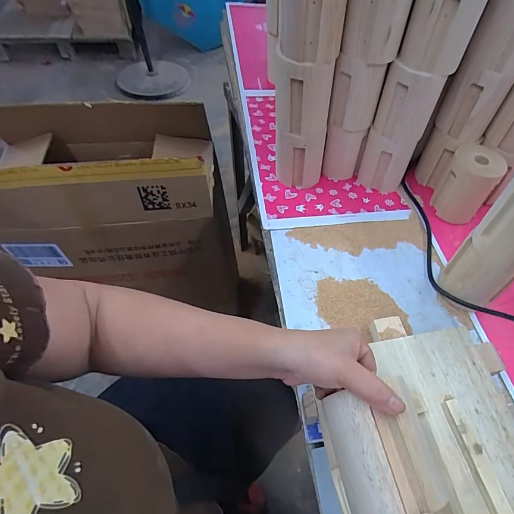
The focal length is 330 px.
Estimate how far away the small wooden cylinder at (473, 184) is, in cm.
54.6
